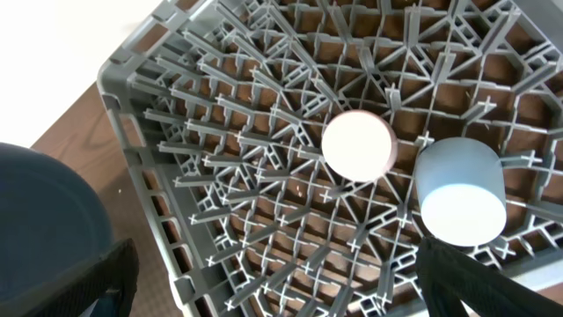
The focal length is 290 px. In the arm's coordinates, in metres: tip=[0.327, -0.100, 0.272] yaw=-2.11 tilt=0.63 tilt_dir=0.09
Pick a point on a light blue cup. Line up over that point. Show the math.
Light blue cup: at (458, 167)
Where the gripper would land: (367, 202)
Offset right in the picture ≈ 0.081 m
Offset up in the picture ≈ 0.037 m
Picture right, in the arm's axes = (cos(yaw), sin(yaw)) = (cos(-2.11), sin(-2.11)) = (-0.513, -0.858)
Picture up, in the arm's axes = (-sin(yaw), cos(yaw)) = (0.858, -0.513)
Move = offset right × picture right + offset up × picture up = 0.081 × (-0.513, -0.858) + 0.037 × (0.858, -0.513) = (-0.010, -0.088) m
New position = tip + move = (0.327, -0.100) + (-0.010, -0.088) = (0.317, -0.188) m
Distance to move = √((-0.010)² + (-0.088)²) = 0.089 m
Lined up already (within 0.02 m)? 0.089 ≥ 0.02, so no
